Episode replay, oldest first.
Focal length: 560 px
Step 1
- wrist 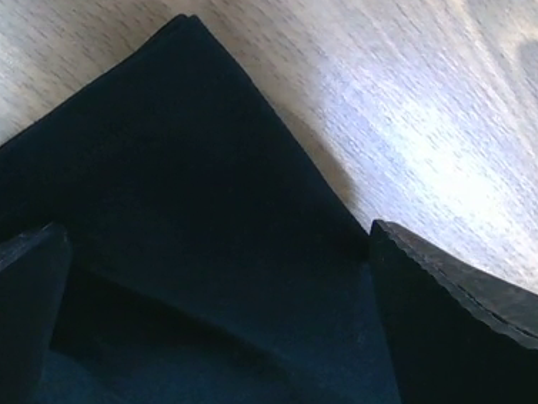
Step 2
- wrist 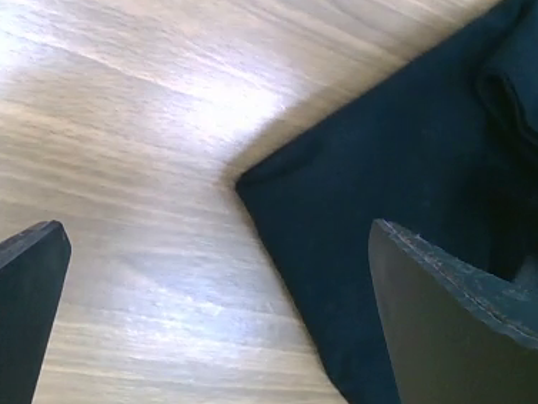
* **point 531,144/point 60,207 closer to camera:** Point 60,207
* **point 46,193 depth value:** 23 cm
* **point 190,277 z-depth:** 27 cm
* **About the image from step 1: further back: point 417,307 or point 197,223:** Point 197,223
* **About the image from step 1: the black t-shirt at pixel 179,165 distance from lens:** 15 cm
